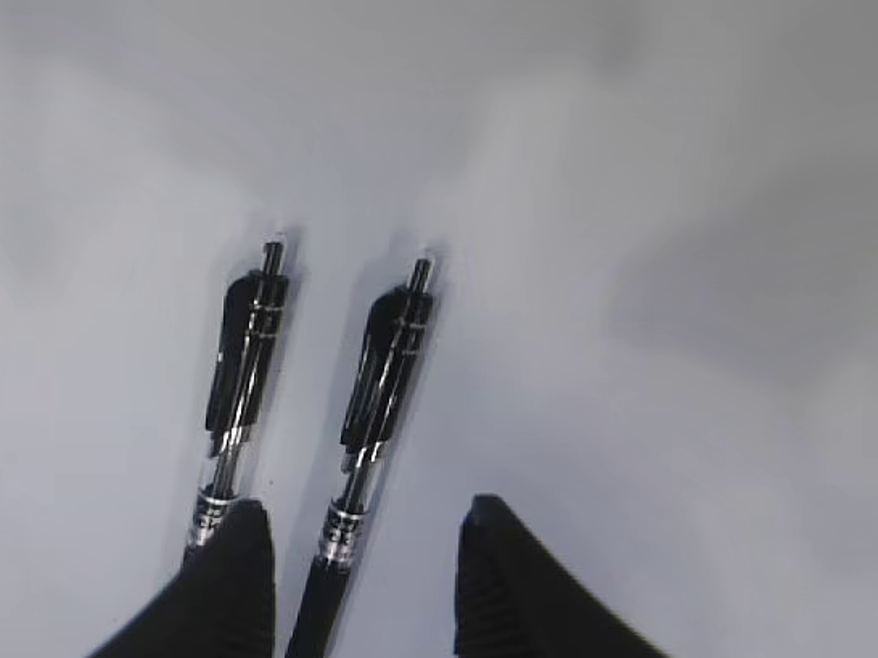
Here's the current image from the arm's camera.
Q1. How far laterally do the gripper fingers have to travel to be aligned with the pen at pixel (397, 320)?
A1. Right by 1.2 centimetres.

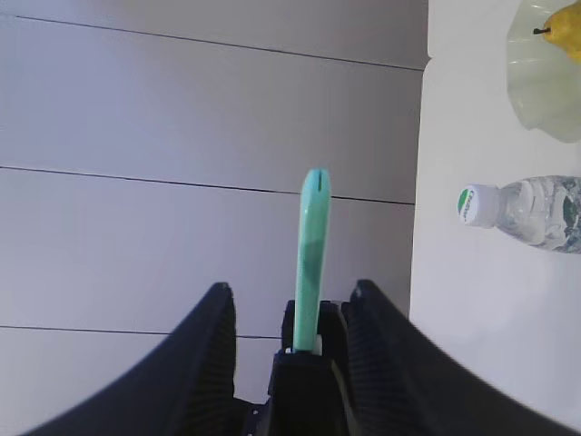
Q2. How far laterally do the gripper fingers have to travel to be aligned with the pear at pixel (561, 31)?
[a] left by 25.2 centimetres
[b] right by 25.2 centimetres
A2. [b] right by 25.2 centimetres

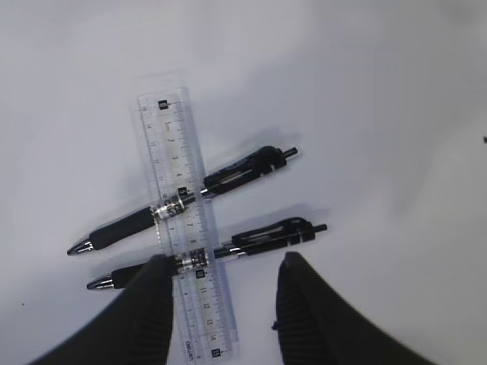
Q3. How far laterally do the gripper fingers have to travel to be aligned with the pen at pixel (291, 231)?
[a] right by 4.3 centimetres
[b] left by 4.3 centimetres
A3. [a] right by 4.3 centimetres

